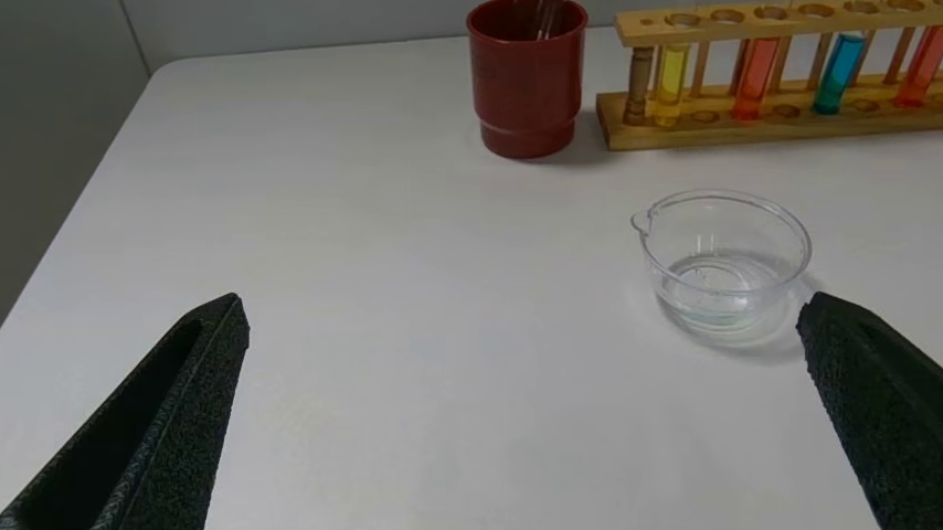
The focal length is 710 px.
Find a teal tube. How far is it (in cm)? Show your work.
Position in the image: (848, 48)
Edge pixels: (822, 113), (853, 34)
Apparent size = sqrt((853 - 822)^2 + (113 - 34)^2) = 85 px
Real size ≈ 5.6 cm
Distance from the camera = focal length * real size / apparent size = 710 * 5.6 / 85 = 46.8 cm
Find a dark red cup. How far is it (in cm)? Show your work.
Position in the image: (525, 67)
Edge pixels: (472, 76), (580, 76)
Apparent size = 580 - 472 = 108 px
Real size ≈ 7.3 cm
Distance from the camera = focal length * real size / apparent size = 710 * 7.3 / 108 = 48.0 cm
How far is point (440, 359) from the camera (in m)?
0.38
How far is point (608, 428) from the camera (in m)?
0.34
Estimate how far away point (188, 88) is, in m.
0.64
